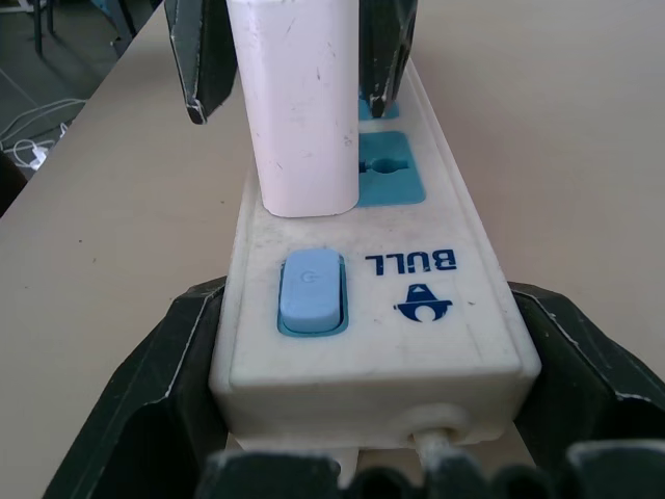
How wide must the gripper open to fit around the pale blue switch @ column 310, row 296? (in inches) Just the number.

0.4

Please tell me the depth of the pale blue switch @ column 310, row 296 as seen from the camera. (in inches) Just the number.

2.9

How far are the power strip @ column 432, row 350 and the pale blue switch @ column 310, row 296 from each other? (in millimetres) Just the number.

23

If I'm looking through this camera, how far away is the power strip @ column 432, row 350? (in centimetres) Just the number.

6.9

